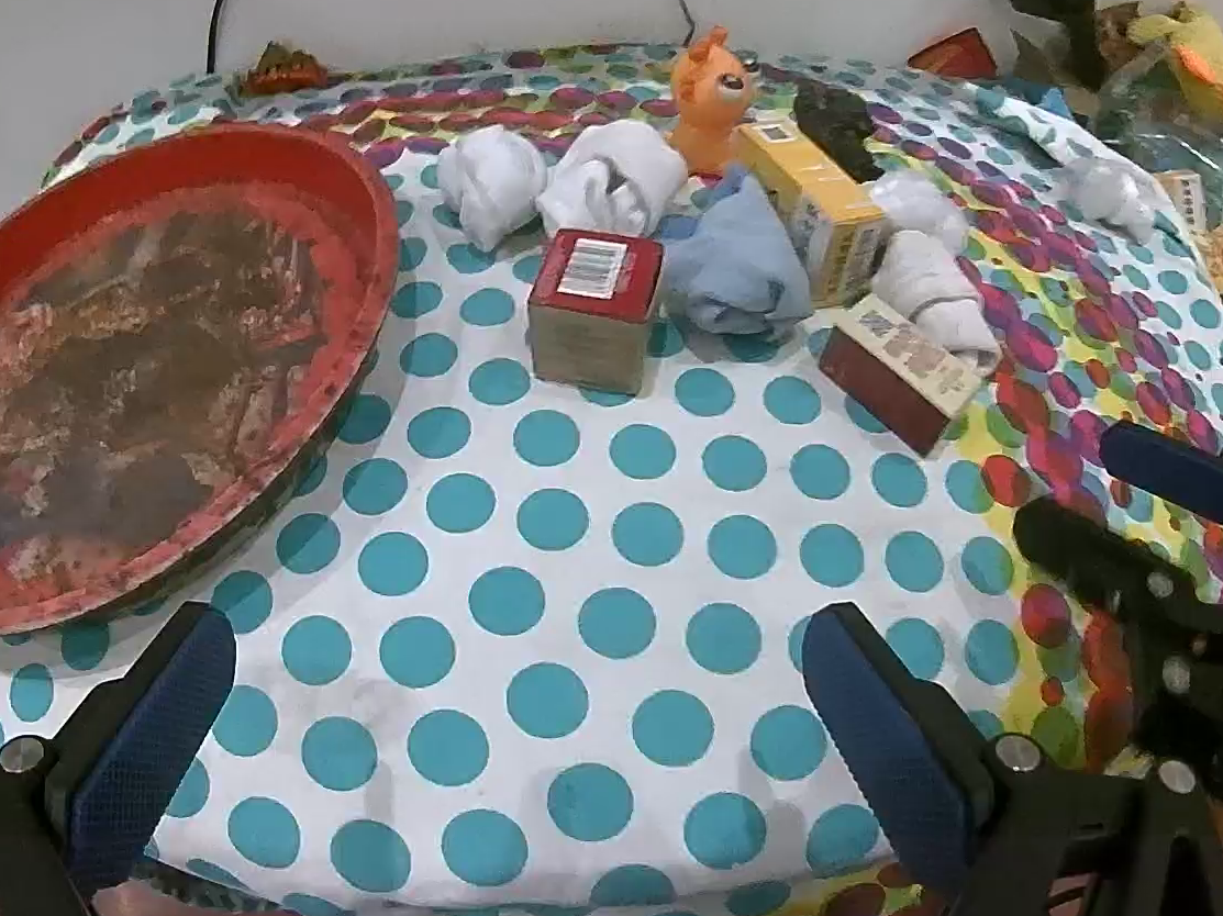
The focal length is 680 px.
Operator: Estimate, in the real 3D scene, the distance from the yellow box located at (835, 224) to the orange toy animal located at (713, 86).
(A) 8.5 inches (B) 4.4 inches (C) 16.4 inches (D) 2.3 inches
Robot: B
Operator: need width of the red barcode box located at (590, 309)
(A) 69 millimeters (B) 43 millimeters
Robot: B
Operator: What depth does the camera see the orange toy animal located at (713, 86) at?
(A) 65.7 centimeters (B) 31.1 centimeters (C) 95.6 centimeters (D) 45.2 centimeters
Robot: B
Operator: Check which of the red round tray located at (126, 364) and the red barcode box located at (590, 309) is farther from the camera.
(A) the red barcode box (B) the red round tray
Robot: B
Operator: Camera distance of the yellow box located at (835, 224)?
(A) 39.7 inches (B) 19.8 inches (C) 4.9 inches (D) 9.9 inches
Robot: D
